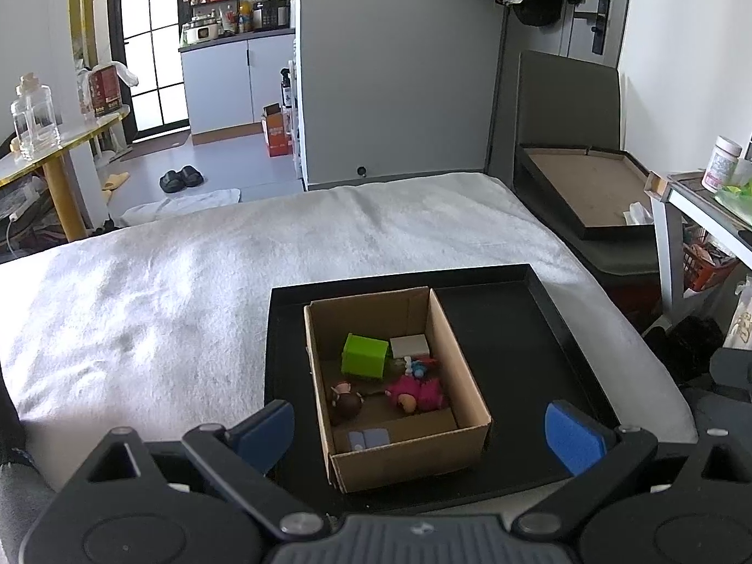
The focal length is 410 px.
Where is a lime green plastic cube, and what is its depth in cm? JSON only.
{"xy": [363, 353], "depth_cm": 42.2}
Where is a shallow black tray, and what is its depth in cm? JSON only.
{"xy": [523, 356], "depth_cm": 50.3}
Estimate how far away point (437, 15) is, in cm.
132.7
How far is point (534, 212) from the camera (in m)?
0.881
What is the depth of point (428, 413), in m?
0.417
